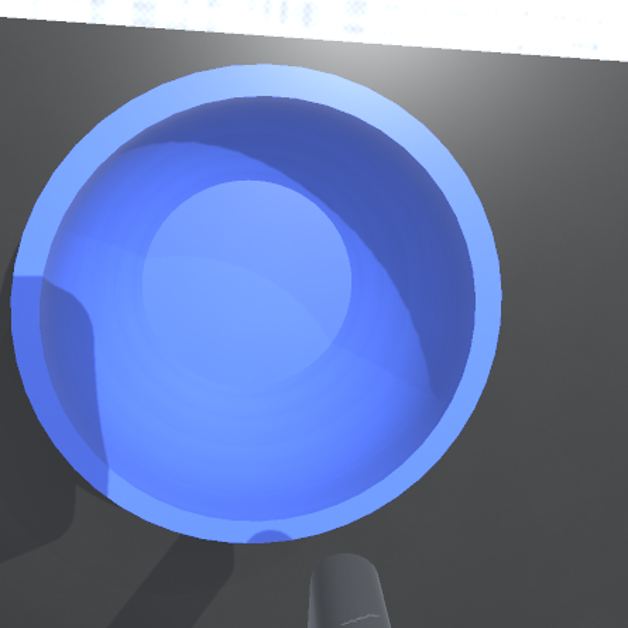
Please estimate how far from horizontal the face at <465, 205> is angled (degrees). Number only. 0
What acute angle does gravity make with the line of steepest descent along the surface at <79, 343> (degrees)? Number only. 21
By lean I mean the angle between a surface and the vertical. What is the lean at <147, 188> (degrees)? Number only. 36
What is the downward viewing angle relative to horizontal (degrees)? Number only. 73
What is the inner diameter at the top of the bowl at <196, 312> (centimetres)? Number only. 7.4
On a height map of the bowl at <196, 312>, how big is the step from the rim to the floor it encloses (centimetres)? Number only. 3.3
